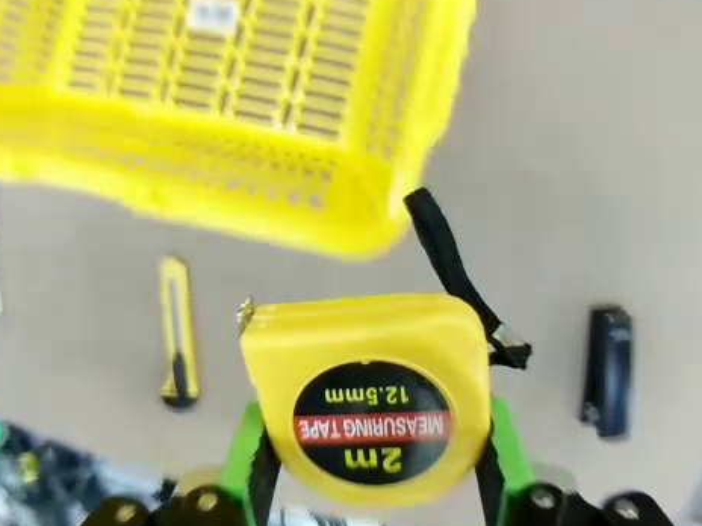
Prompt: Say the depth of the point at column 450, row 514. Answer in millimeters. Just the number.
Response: 486

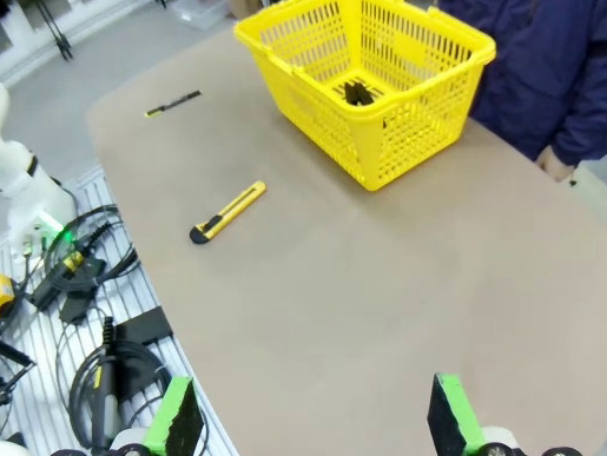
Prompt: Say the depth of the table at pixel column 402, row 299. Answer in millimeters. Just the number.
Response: 532

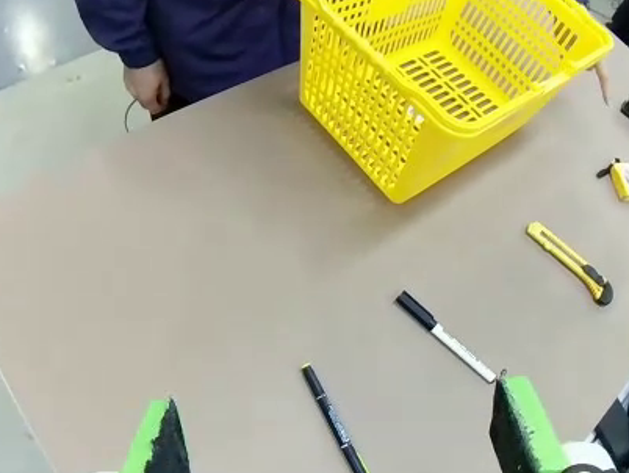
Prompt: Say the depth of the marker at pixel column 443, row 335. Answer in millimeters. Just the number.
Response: 582

